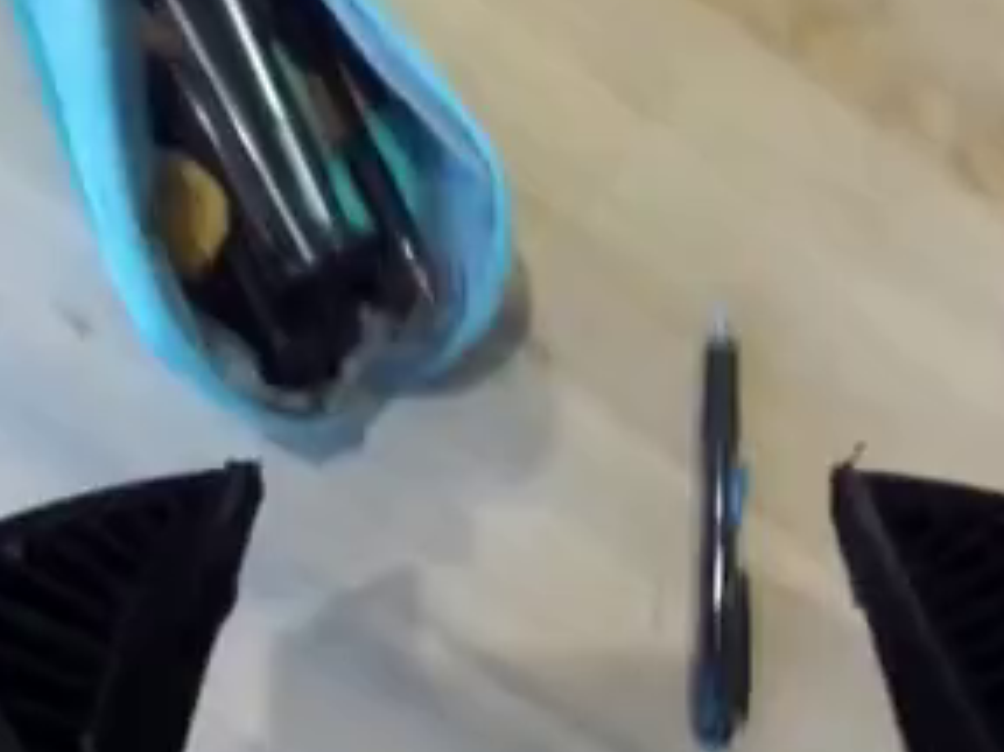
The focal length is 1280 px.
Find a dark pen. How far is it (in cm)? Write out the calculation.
Location: (718, 526)
Edges: (720, 320), (720, 746)
Apparent span = 746 - 320 = 426 px
Actual span ≈ 13.5 cm
Depth = focal length · actual span / apparent span = 1280 · 13.5 / 426 = 40.6 cm
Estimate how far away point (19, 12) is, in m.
0.410
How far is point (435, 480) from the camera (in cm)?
40.4
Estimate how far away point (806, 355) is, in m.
0.423
